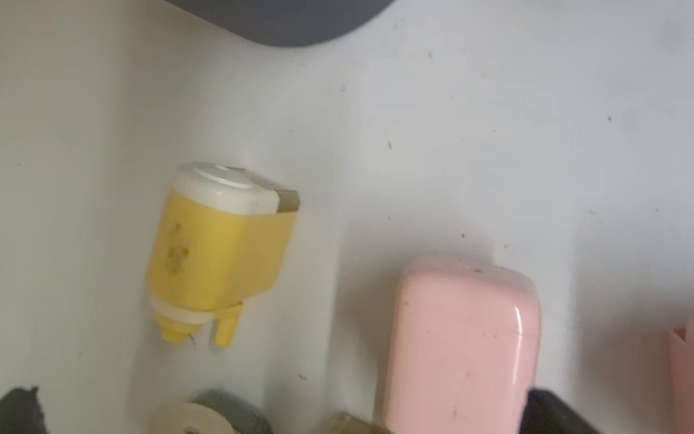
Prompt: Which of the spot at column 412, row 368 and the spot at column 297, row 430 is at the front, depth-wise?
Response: spot at column 412, row 368

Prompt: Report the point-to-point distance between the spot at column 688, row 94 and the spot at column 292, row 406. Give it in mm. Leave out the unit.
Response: 258

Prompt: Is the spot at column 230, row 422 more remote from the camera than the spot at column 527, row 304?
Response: Yes.

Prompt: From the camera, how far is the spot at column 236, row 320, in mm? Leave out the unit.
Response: 295

